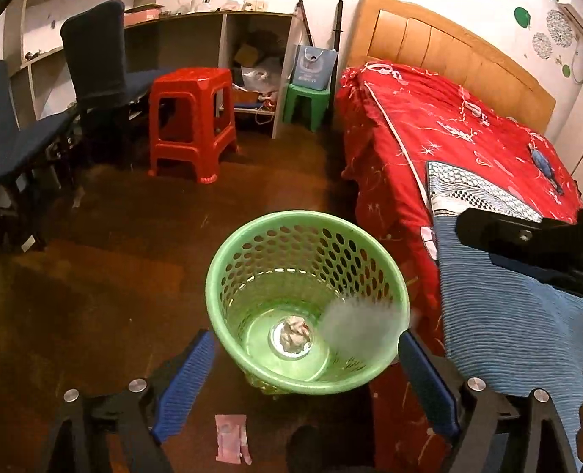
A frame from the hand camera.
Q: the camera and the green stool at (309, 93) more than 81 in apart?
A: no
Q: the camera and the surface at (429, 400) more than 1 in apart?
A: yes
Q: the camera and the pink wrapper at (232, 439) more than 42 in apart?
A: no
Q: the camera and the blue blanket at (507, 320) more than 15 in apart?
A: no
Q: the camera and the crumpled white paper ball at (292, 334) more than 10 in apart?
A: yes
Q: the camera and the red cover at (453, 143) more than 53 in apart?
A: no
